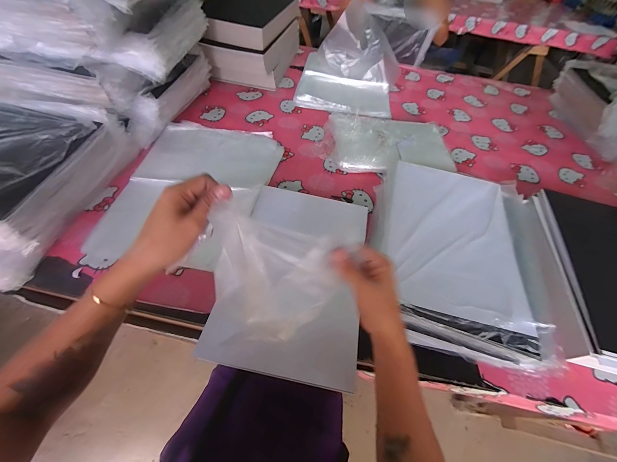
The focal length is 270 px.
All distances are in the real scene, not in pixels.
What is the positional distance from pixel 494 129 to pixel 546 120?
0.826 feet

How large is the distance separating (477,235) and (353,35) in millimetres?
836

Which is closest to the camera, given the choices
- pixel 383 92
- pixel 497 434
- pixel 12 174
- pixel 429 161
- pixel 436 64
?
pixel 12 174

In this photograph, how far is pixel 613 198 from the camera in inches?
29.79

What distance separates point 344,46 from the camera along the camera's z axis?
99.1 centimetres

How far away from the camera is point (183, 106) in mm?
771

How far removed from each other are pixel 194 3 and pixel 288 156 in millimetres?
473

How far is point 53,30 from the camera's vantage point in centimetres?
50.4

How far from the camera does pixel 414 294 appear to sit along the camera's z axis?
0.47 meters

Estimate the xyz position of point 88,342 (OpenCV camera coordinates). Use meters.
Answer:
(-0.242, 0.123, 0.293)

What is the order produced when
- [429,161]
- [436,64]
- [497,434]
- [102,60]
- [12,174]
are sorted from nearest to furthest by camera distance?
[12,174], [102,60], [429,161], [497,434], [436,64]

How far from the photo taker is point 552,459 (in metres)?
1.14

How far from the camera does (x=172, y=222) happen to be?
0.28m

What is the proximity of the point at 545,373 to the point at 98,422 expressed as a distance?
1.49m

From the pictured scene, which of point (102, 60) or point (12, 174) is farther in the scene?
point (102, 60)

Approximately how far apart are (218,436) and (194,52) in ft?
3.10

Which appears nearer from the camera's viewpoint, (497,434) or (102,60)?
(102,60)

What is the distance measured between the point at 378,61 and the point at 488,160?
52.9 cm

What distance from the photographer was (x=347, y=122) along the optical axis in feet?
2.59

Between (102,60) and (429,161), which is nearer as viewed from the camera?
(102,60)

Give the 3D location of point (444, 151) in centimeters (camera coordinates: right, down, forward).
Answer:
(39.7, -23.2, 77.5)

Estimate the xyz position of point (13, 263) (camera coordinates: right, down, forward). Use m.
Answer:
(-0.502, 0.056, 0.452)

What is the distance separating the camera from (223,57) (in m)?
0.90
